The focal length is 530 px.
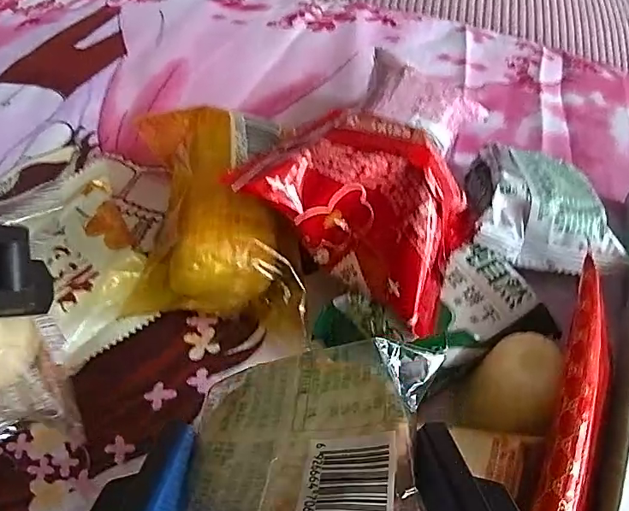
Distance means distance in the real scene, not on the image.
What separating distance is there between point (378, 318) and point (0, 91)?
0.889 feet

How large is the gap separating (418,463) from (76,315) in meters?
0.137

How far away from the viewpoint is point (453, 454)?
0.093 meters

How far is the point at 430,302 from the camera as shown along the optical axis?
6.43 inches

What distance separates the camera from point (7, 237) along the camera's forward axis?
0.101m

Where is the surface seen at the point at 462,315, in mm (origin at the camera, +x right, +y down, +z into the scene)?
(49, 20, 169)

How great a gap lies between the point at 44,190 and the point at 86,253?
2.28 inches

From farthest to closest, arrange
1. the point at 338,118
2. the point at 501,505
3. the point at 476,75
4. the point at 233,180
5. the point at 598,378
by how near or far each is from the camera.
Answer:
1. the point at 476,75
2. the point at 338,118
3. the point at 233,180
4. the point at 598,378
5. the point at 501,505

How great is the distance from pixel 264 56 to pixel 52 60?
0.457 ft

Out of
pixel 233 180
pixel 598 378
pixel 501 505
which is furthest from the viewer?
pixel 233 180

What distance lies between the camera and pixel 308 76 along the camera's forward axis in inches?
11.40

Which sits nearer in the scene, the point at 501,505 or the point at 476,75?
the point at 501,505

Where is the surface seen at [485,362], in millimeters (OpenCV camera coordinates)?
(54, 33, 157)

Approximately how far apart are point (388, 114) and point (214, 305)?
0.109 meters

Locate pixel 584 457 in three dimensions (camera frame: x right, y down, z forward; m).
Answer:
(0.073, 0.053, 0.121)

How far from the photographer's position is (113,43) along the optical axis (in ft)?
1.006

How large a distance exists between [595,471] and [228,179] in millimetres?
144

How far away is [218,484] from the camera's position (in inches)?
3.82

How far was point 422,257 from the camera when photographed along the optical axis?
15.7cm

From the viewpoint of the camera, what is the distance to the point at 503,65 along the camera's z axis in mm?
309

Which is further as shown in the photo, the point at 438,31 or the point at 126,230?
the point at 438,31

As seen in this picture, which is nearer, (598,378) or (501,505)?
(501,505)

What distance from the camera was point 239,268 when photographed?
0.172 meters
